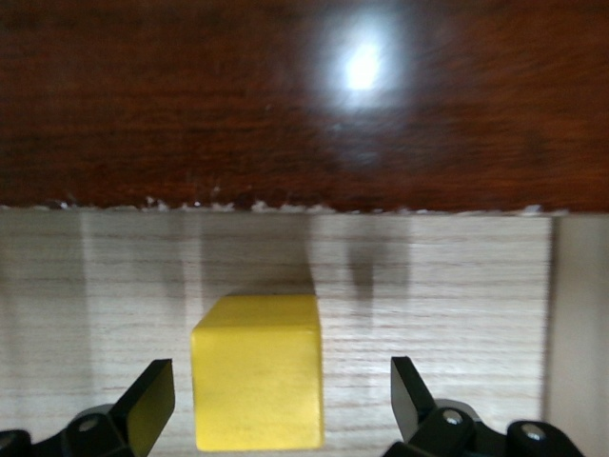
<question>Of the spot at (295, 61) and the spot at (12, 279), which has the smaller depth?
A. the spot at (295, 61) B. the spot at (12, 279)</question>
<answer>A</answer>
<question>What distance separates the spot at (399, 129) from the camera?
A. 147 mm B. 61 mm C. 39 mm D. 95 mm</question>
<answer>D</answer>
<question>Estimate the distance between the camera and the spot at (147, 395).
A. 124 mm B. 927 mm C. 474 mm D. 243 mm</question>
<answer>A</answer>
